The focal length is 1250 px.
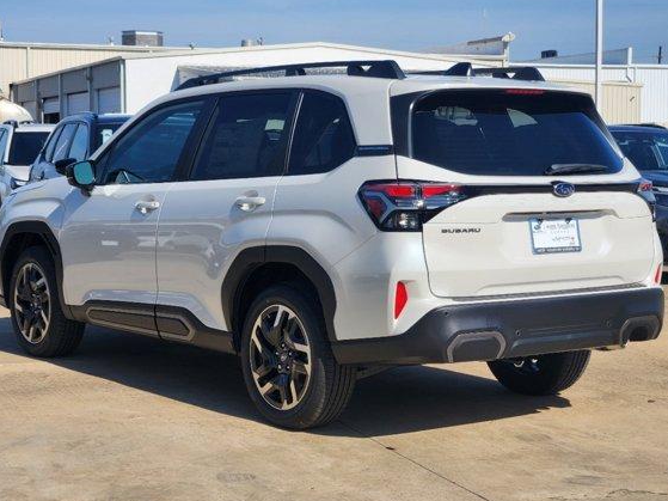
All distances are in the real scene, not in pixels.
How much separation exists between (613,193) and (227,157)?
7.31 feet

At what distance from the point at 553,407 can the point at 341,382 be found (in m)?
1.64

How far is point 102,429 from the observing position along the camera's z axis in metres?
6.83

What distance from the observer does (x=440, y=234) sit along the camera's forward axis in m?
6.11

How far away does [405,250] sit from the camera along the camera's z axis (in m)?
6.08

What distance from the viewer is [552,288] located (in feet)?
21.2

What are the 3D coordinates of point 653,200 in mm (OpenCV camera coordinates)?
(1774, -279, 6956)

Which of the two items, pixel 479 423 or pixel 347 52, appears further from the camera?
pixel 347 52

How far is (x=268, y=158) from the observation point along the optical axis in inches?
276

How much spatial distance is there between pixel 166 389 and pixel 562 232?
2872 millimetres

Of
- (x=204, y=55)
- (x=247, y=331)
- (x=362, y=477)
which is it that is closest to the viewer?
(x=362, y=477)

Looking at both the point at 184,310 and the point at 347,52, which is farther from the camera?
the point at 347,52

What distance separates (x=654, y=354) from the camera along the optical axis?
934 cm

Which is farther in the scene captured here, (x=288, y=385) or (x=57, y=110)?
(x=57, y=110)

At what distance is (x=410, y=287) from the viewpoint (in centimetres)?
609

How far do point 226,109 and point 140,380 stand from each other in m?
1.99

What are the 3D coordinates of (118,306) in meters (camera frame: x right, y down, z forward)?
(-1.37, 0.36, 8.02)

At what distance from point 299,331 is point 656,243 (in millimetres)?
2059

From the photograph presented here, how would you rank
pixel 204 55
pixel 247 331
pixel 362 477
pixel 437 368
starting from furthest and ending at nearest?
pixel 204 55
pixel 437 368
pixel 247 331
pixel 362 477

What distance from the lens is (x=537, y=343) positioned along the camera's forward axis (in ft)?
20.9

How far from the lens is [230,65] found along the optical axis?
3676 centimetres

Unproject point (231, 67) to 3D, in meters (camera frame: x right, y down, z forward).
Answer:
(-3.00, -5.33, 36.54)

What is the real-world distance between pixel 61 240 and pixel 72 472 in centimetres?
284
